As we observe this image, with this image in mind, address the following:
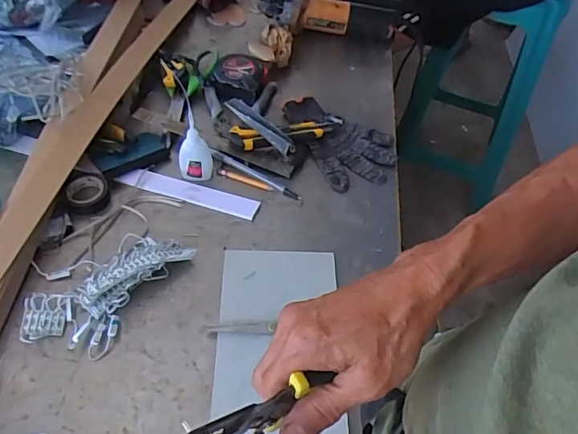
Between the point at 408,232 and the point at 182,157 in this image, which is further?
the point at 408,232

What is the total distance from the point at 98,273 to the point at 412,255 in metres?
0.389

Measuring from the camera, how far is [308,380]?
28.8 centimetres

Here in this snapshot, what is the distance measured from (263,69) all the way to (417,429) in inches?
24.67

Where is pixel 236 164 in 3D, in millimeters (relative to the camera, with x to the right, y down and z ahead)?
(-75, -75, 704)

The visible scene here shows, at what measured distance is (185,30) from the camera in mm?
913

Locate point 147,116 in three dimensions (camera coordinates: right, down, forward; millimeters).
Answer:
(-211, -149, 733)

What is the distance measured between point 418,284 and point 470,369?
0.059 metres

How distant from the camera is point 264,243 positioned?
0.632 metres

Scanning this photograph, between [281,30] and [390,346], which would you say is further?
[281,30]

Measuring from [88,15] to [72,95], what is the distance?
29.7 cm

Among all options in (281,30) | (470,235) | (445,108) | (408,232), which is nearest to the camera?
(470,235)

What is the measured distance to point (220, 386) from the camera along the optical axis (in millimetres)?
516

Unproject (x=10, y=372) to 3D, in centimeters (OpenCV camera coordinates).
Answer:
(-29.2, 16.3, 51.8)

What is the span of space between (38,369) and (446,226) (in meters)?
1.443

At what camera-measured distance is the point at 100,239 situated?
0.626m

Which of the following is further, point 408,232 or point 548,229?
point 408,232

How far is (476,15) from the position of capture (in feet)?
3.912

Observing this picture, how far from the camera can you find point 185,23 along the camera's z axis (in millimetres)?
927

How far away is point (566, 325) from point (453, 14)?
1.023 meters

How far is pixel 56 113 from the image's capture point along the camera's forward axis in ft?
2.202

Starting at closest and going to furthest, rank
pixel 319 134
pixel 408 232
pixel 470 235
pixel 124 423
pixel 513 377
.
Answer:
pixel 513 377 → pixel 470 235 → pixel 124 423 → pixel 319 134 → pixel 408 232

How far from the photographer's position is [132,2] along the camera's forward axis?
890mm
